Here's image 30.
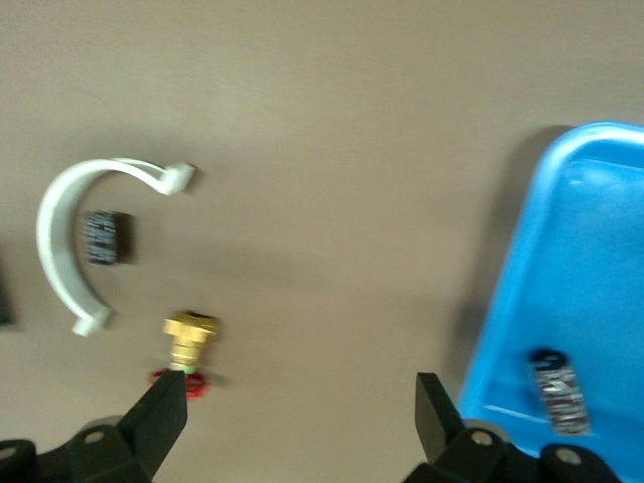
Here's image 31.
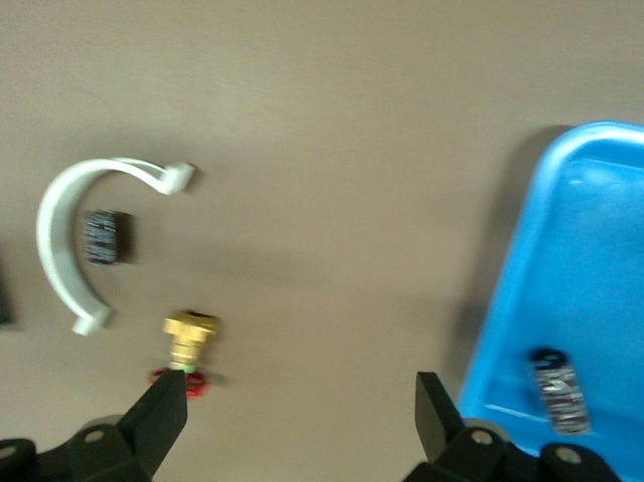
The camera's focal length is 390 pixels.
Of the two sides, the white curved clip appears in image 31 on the left.
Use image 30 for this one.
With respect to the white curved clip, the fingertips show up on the right side of the frame.
